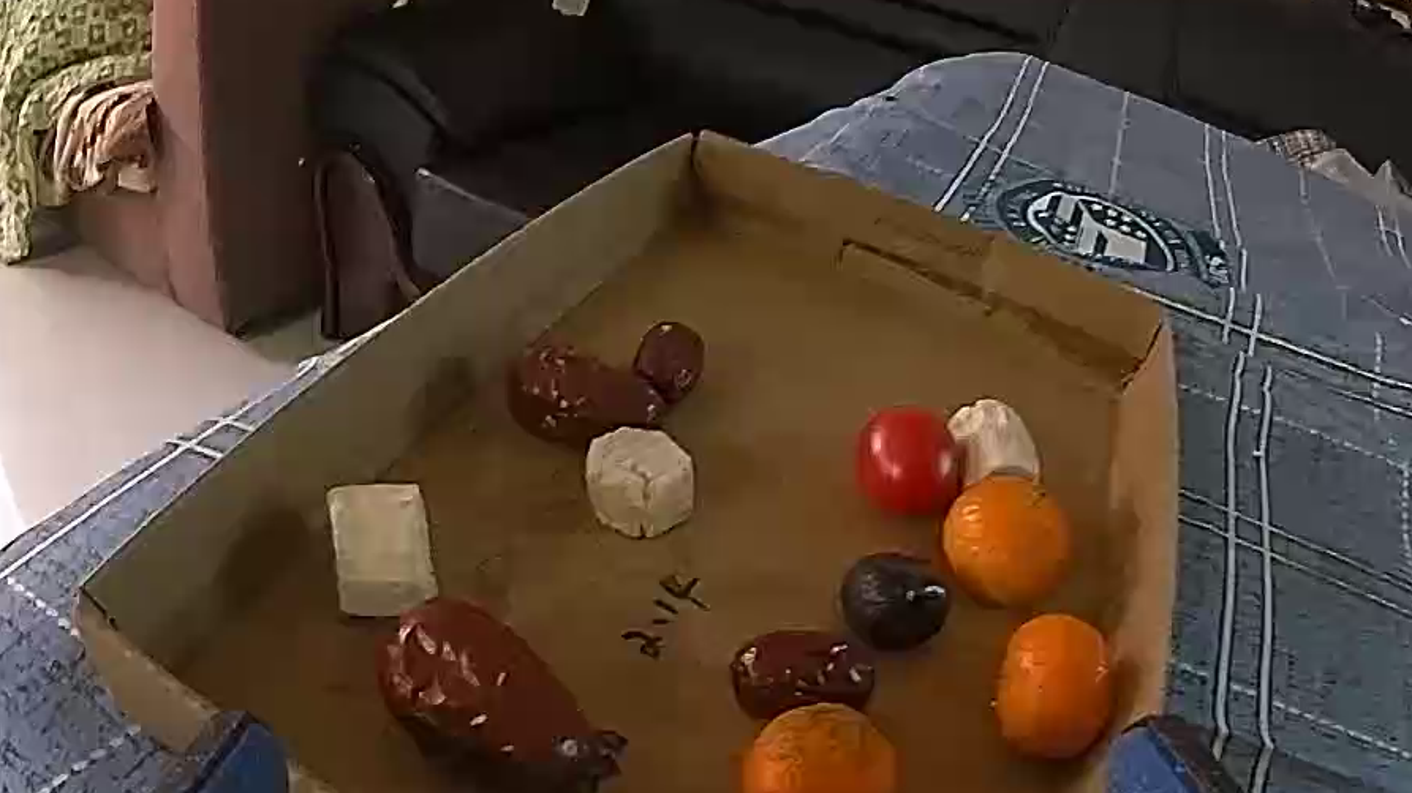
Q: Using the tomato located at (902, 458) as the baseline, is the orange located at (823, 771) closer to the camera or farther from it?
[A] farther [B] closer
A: B
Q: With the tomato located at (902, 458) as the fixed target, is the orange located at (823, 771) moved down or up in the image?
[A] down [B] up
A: B
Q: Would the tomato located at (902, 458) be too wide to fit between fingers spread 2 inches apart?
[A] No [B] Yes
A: A
